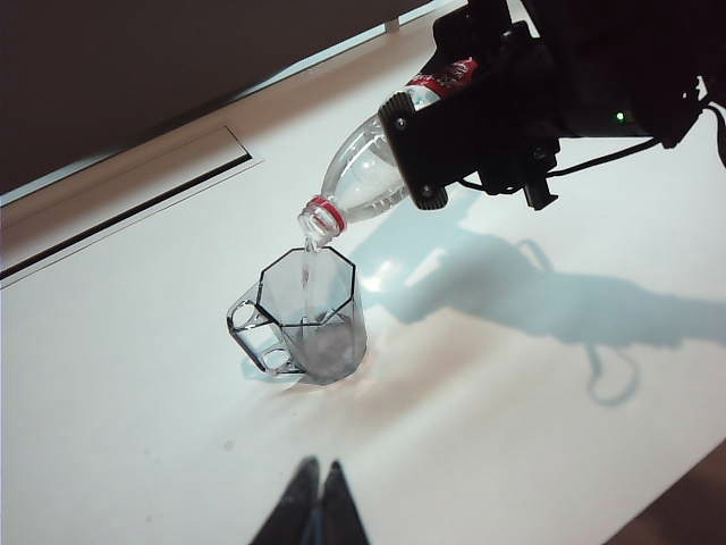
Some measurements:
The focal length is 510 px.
Measured from the camera, the farther of point x=537, y=198 and point x=269, y=97 is point x=269, y=97.
Point x=45, y=416 appears at a camera distance of 47.9 cm.
The direct distance between point x=418, y=301 and point x=45, y=416 works out to 36.3 cm.
Measured in 3D, the distance from point x=280, y=106 to point x=694, y=172 is 53.2 cm.
The depth at point x=418, y=301 is 50.1 cm.
In the comparison between point x=694, y=172 and point x=484, y=525, the closer to the camera is point x=484, y=525.
Point x=280, y=106 has a depth from the camera of 74.7 cm.
Straight-line distance, point x=537, y=198 to point x=484, y=525: 23.7 cm.
